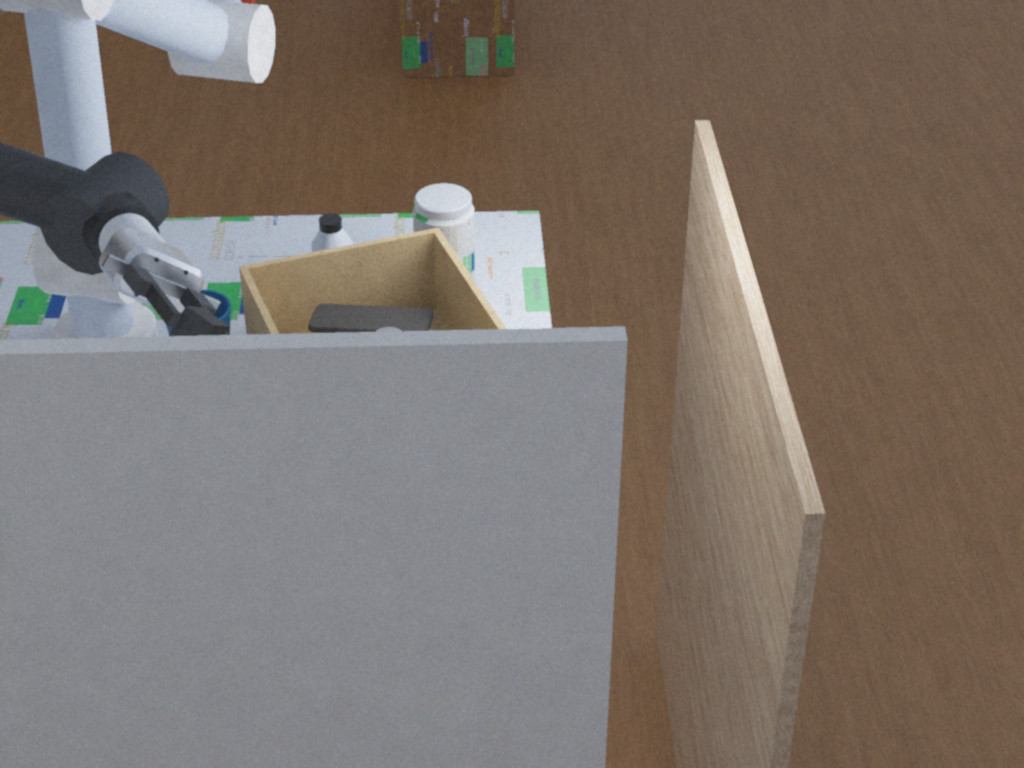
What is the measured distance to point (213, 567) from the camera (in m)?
1.470

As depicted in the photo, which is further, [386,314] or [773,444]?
[386,314]

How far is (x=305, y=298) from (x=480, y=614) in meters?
0.725

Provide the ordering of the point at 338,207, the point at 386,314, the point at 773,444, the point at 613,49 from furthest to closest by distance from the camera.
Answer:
the point at 613,49 > the point at 338,207 > the point at 386,314 > the point at 773,444

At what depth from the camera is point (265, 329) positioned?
1.988 meters

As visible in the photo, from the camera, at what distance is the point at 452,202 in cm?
216.3

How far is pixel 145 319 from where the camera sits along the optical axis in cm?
213.3

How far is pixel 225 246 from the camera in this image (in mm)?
2342

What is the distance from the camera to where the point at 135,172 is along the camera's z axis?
69.21 inches

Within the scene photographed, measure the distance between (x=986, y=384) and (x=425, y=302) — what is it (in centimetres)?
177.4

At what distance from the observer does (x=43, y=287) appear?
2050mm

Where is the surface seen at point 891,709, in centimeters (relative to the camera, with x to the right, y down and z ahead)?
(63.6, 54.6, 282.5)

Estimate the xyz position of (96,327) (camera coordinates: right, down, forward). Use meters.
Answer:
(-0.513, -0.070, 2.079)

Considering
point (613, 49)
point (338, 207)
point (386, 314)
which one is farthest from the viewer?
point (613, 49)

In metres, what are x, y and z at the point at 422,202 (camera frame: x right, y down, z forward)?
(-0.115, -0.233, 2.163)

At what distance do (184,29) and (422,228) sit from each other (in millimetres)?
385

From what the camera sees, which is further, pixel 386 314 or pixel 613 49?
pixel 613 49

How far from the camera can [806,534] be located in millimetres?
1696

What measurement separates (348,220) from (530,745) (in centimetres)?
100.3

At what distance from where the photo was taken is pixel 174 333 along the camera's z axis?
1.538 meters

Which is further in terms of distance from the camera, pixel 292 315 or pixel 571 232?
pixel 571 232

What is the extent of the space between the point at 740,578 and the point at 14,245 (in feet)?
3.604
